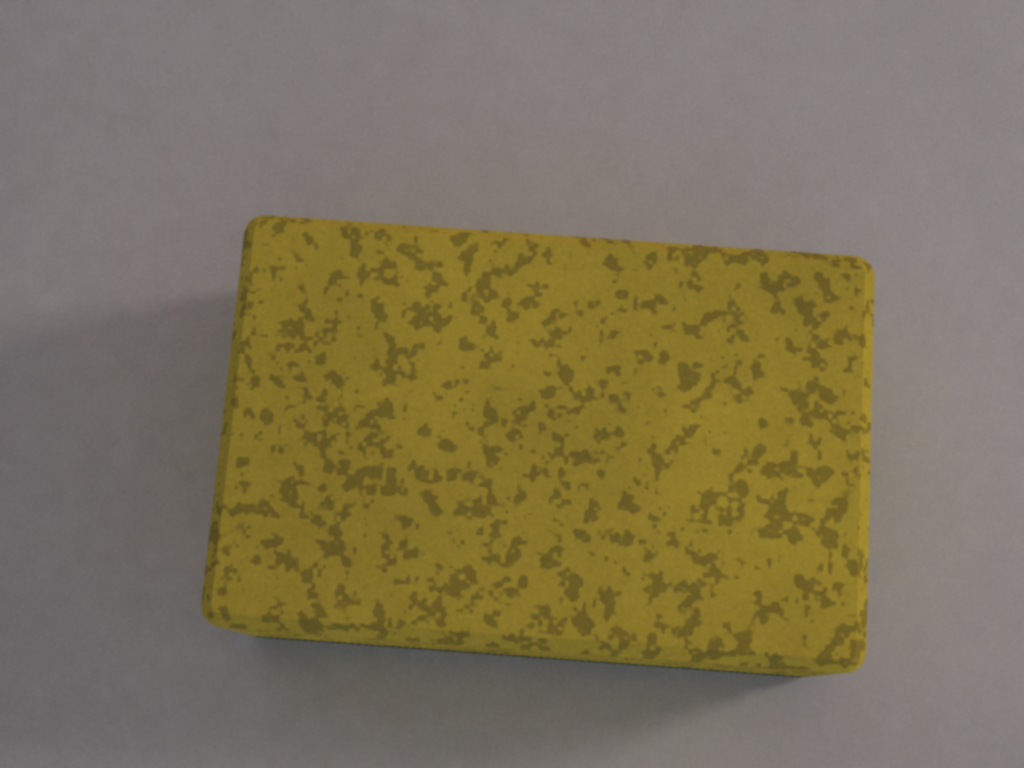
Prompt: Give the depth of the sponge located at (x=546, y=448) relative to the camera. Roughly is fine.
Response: 23 centimetres

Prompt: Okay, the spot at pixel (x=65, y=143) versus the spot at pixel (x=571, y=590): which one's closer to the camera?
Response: the spot at pixel (x=571, y=590)

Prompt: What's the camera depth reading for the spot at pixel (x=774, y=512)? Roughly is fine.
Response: 23 centimetres

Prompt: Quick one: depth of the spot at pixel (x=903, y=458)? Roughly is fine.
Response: 27 centimetres

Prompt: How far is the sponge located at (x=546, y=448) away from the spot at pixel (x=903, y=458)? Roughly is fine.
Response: 8 centimetres

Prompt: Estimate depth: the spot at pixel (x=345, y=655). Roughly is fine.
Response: 27 centimetres

